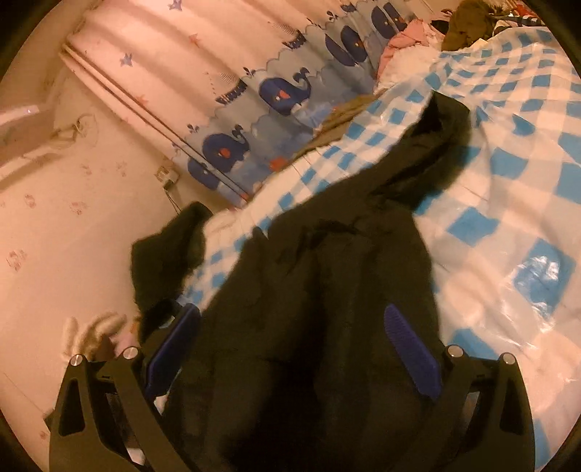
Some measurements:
### Which is closer to the camera if you compare the surface at [234, 242] and the surface at [448, 313]?
the surface at [448, 313]

### The surface at [461, 279] is it farther from camera than the surface at [318, 105]? Return a boolean.
false

### How far off is the surface at [264, 153] from whoever took this picture, in centimeters?
roughly 100.5 cm

### Find the depth of the surface at [401, 124]. In centimeters, please.
roughly 51.2 cm

